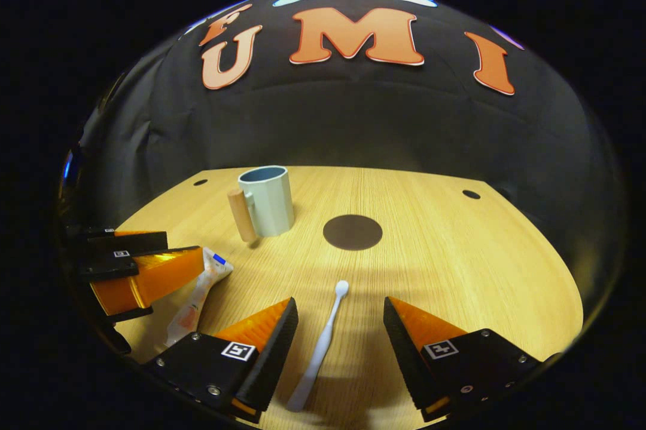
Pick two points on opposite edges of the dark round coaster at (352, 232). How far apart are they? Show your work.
Physical span ≈ 8.3 cm
Edge pixels: (322, 232), (382, 232)
Span in the image = 382 - 322 = 60 px
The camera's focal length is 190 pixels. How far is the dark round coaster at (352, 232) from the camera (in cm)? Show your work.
Depth = focal length * physical span / span in the image = 190 * 8.3 / 60 = 26.3 cm
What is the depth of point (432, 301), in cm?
15.9
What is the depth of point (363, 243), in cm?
24.3
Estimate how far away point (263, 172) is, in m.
0.26
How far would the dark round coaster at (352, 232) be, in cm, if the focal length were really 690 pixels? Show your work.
Depth = focal length * physical span / span in the image = 690 * 8.3 / 60 = 95.5 cm
